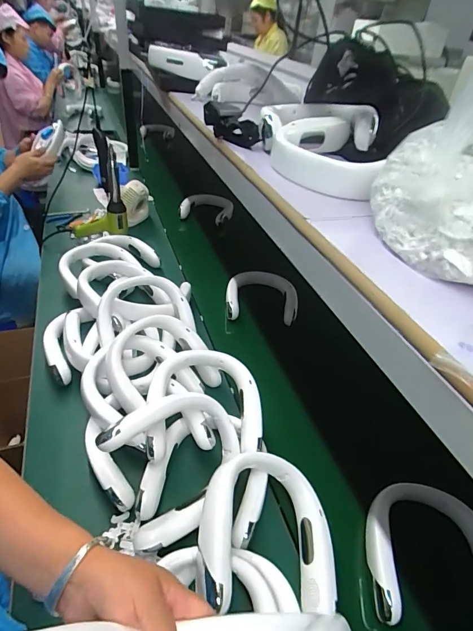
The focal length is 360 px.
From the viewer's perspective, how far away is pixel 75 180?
158.5 cm

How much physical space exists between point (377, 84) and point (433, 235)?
1.595 feet

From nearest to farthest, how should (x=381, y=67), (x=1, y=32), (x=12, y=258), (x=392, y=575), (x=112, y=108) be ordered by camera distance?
1. (x=392, y=575)
2. (x=381, y=67)
3. (x=12, y=258)
4. (x=1, y=32)
5. (x=112, y=108)

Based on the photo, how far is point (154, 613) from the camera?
0.926ft

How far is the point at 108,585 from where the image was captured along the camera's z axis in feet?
0.95

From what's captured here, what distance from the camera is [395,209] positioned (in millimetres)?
344

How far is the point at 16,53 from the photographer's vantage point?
193.1cm

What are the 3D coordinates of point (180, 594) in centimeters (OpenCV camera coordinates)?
(-5.0, 24.6, 31.4)

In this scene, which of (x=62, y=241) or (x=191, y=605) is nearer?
(x=191, y=605)

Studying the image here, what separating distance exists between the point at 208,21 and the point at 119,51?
52.1 cm

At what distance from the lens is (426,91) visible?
598 mm

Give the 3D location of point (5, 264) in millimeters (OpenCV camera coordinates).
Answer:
(-841, -186, 1296)

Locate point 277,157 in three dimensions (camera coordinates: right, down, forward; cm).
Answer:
(5.9, -22.7, 51.2)

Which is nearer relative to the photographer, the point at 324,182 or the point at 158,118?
the point at 324,182

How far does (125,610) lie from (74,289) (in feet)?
2.53

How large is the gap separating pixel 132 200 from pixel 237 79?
53.2cm

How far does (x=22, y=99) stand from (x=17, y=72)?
0.14 meters

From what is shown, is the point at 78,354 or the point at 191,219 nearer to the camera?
the point at 78,354

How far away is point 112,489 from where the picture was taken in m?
0.54

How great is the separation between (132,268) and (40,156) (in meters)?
0.67

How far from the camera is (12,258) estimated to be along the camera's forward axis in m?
1.31

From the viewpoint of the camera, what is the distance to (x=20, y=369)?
3.774 feet

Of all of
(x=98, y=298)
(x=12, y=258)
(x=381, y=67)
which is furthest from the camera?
(x=12, y=258)
